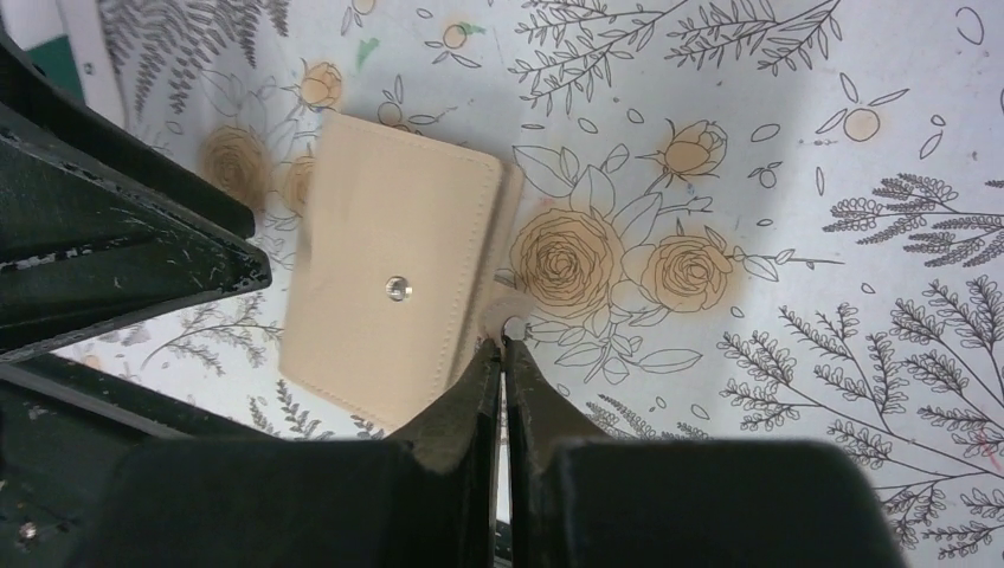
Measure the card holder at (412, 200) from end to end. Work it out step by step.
Real size ≈ 10.2 cm
Opposite edges: (353, 411), (428, 139)
Apparent size = √((428 - 353)² + (411 - 139)²) = 282 px
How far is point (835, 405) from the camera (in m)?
0.162
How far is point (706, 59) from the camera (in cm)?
15.7
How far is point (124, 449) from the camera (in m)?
0.264
